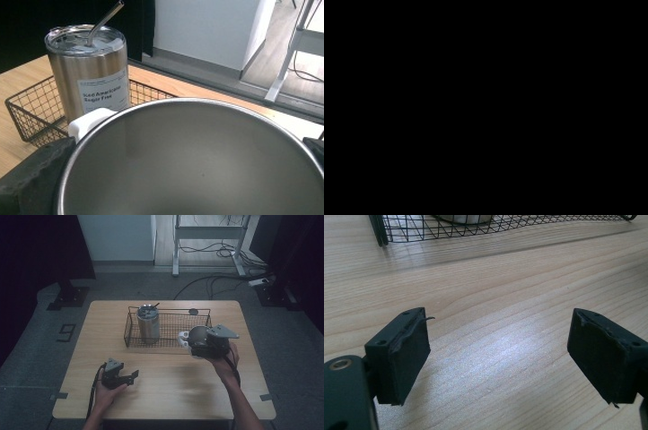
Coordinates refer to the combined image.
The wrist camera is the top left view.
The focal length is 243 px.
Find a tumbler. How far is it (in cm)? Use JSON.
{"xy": [88, 67], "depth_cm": 25.1}
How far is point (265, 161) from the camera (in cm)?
9.2
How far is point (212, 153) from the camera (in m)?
0.104
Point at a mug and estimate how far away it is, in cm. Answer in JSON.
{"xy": [180, 145], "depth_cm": 10.4}
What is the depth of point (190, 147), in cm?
10.4
